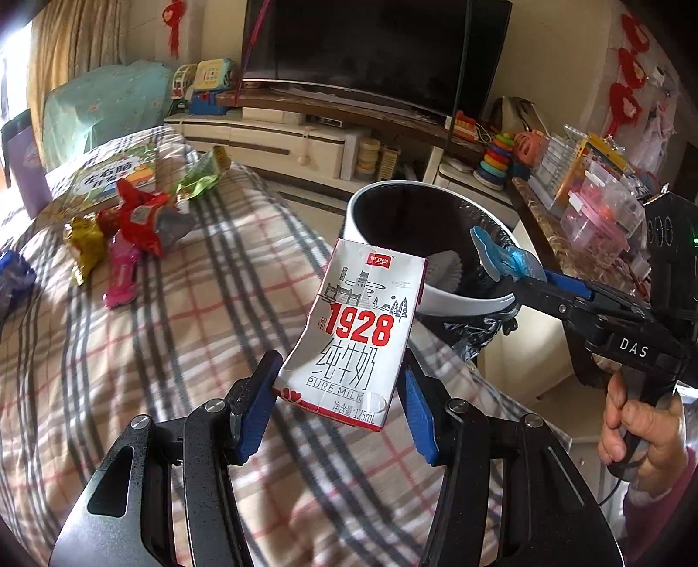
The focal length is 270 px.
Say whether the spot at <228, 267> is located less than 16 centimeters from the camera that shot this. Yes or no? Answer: no
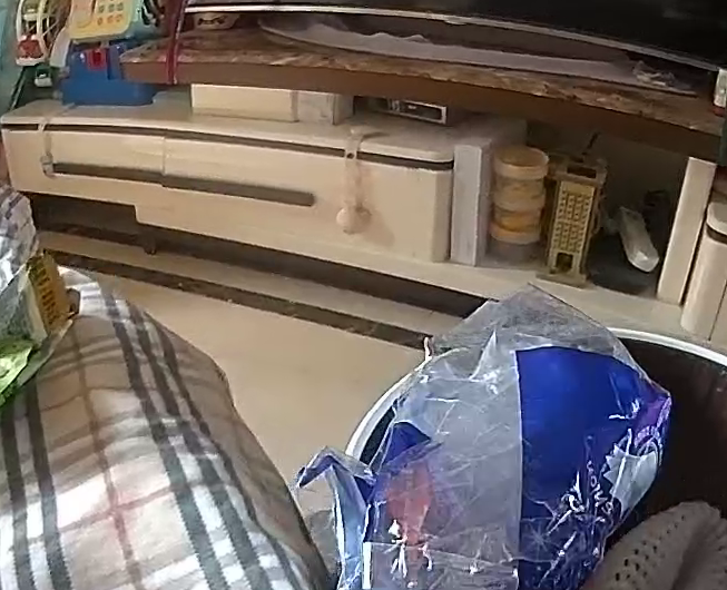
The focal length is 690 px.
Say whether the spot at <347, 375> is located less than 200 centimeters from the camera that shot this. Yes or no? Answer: yes
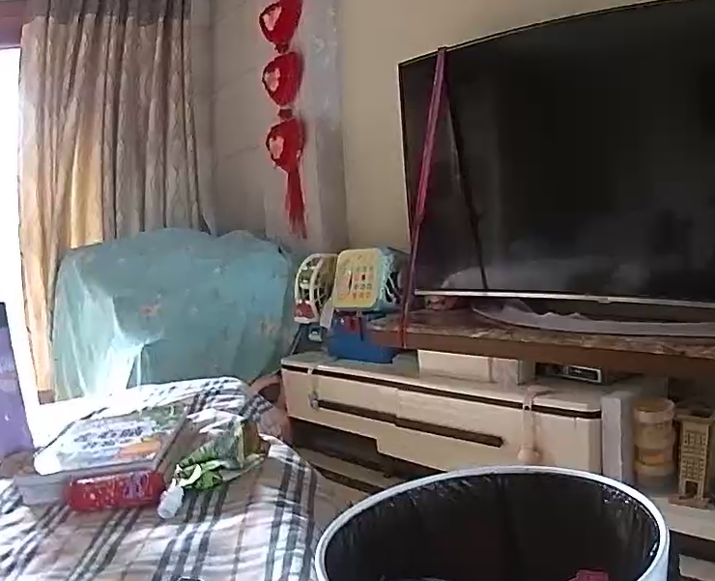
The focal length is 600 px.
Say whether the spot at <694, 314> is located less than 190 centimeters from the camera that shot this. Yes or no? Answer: yes
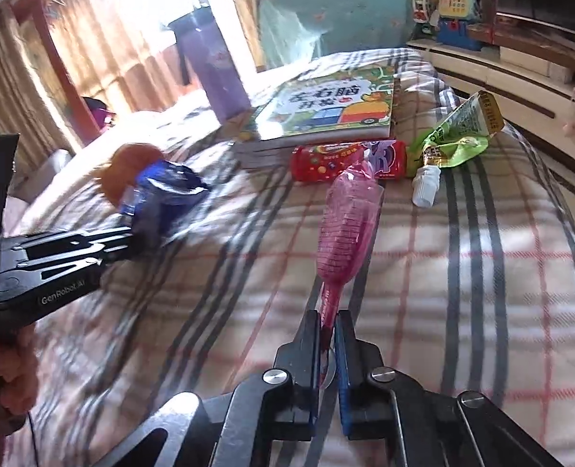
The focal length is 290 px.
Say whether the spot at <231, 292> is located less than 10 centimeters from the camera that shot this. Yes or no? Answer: no
